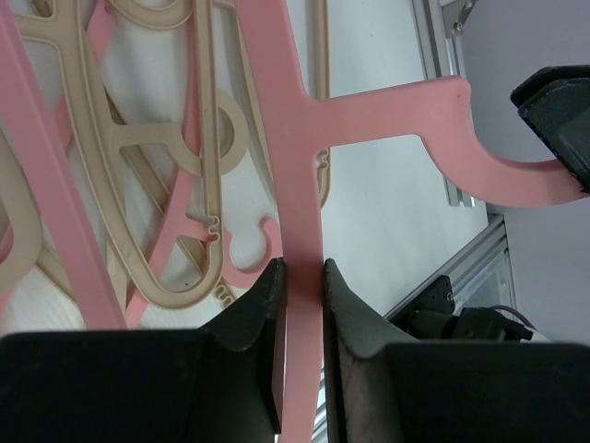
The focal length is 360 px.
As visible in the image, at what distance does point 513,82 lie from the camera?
22.35 inches

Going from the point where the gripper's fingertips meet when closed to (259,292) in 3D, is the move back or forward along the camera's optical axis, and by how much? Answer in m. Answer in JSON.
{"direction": "back", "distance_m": 0.044}

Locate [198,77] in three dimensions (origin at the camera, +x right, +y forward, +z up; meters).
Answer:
(-0.085, 0.301, 0.122)

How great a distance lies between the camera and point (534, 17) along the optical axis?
0.512 metres

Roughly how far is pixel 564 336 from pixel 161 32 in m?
0.858

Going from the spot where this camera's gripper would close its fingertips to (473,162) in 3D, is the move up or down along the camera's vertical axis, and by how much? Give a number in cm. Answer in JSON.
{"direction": "up", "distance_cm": 4.0}

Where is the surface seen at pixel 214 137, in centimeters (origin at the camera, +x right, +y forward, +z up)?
(-7.4, 31.2, 7.4)

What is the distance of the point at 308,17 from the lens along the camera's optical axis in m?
0.389

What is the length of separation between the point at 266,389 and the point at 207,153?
26.5 centimetres

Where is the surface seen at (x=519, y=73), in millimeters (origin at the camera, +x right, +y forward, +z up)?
(343, 556, 232)

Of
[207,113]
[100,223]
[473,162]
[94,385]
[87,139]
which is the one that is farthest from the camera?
[207,113]

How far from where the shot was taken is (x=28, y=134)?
136 millimetres

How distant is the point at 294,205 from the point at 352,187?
32.5 cm

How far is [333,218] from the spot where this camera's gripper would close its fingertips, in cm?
28.7

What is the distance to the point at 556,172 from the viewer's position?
0.410ft

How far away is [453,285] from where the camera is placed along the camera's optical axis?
605 mm

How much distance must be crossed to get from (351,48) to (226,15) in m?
0.165

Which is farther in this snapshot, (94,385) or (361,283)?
(361,283)

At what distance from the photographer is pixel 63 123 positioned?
249mm

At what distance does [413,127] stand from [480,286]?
0.635 meters

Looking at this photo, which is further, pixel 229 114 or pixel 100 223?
pixel 229 114

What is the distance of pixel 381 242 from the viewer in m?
0.490

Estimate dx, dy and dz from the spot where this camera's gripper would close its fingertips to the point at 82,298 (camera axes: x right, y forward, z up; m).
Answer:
(-0.096, 0.006, -0.014)

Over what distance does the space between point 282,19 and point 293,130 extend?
0.035 m

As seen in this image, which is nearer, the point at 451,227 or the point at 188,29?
the point at 188,29

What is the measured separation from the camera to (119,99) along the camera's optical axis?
0.284 m

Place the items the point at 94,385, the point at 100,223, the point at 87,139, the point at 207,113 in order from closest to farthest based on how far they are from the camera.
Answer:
the point at 94,385 → the point at 87,139 → the point at 100,223 → the point at 207,113
